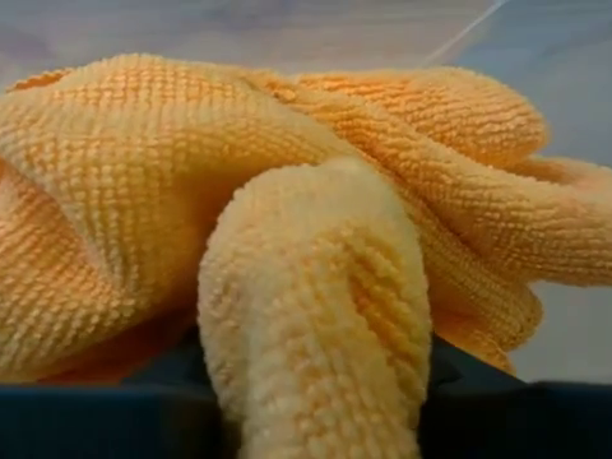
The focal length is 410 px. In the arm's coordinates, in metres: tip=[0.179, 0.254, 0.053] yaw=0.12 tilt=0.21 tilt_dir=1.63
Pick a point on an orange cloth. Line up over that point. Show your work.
Orange cloth: pixel (235, 242)
Where the gripper would land: (302, 305)
Gap right in the image ≈ -0.014 m
Gap up in the image ≈ 0.025 m
Image right, in the arm's axes = (cos(yaw), sin(yaw)) = (cos(0.12), sin(0.12)) = (0.993, 0.120)
Image up, in the arm's axes = (-sin(yaw), cos(yaw)) = (-0.120, 0.993)
Move = gap right × image right + gap up × image up = -0.014 × (0.993, 0.120) + 0.025 × (-0.120, 0.993) = (-0.017, 0.023) m
Target = tip + move = (0.179, 0.254) + (-0.017, 0.023) = (0.162, 0.277) m
Length of the move = √((-0.017)² + 0.023²) = 0.029 m
Lined up before moving (within 0.02 m)? 0.029 ≥ 0.02, so no
